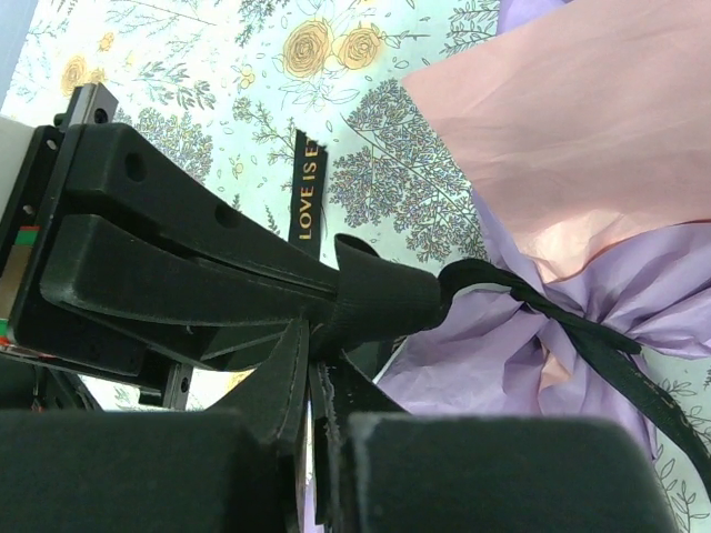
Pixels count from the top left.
Q1. Which side would I find the paper at [608, 132] on relative to my fingers, left or right?
A1. The answer is right.

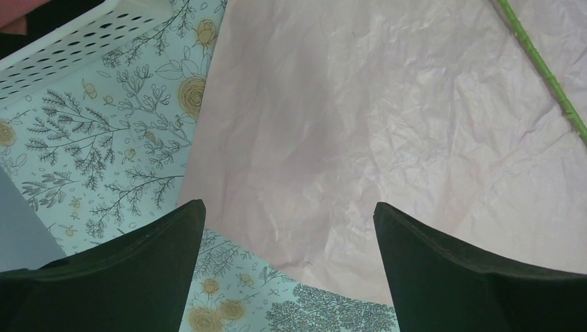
Q2. Which side would I find the paper at [378, 100] on relative to my fingers, left or right?
A2. The answer is right.

